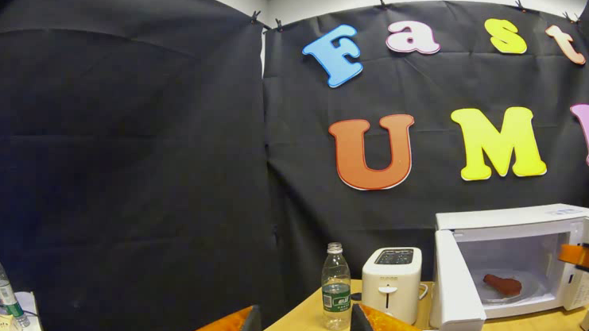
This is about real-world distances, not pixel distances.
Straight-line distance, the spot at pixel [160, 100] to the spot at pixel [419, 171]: thirty-six inches.
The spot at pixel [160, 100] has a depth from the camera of twenty-nine inches.
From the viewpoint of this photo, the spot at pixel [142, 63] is twenty-eight inches away.
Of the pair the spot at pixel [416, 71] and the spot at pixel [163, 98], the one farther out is the spot at pixel [416, 71].
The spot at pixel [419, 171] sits thirty-one inches from the camera.
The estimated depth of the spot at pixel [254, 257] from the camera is thirty-four inches.
